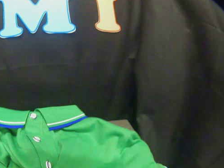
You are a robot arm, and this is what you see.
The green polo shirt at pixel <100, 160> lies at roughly 0.17 meters from the camera.
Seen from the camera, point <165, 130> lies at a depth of 0.83 meters.
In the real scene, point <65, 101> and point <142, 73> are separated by 0.50 meters, point to point.
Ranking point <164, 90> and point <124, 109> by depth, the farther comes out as point <124, 109>.
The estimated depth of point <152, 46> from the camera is 0.86 meters.
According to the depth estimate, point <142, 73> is 0.92 meters from the camera.
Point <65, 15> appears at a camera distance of 0.64 meters.
